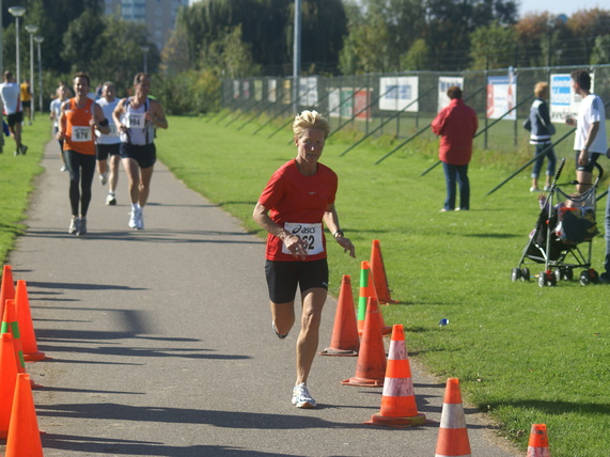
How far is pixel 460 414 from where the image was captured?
5129 mm

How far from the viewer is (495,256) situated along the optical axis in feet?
40.7

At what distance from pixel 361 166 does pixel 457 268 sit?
48.9 ft

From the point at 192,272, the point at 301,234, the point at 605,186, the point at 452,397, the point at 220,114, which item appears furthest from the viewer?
the point at 220,114

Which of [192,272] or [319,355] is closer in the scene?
[319,355]

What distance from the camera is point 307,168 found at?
6489 millimetres

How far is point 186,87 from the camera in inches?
2747

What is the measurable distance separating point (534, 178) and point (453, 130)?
3.29 metres

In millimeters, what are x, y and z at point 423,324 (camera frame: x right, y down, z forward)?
(951, 767, 8724)

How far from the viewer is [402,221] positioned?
51.7 feet

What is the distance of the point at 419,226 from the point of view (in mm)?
15139

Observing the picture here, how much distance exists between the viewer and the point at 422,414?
20.1ft

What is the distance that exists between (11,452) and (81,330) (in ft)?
11.6

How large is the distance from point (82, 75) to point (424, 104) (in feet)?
54.7

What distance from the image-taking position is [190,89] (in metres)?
68.3

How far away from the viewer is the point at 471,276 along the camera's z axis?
1112 centimetres

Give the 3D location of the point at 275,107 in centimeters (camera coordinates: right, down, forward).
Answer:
(-130, -528, 4749)

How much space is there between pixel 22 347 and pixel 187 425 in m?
2.05

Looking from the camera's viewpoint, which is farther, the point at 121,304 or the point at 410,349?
the point at 121,304

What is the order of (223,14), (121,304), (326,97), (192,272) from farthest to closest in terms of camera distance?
(223,14)
(326,97)
(192,272)
(121,304)

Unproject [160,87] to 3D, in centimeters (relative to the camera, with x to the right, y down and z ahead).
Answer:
(-932, -915, 7055)

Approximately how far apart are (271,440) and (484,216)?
36.1 feet
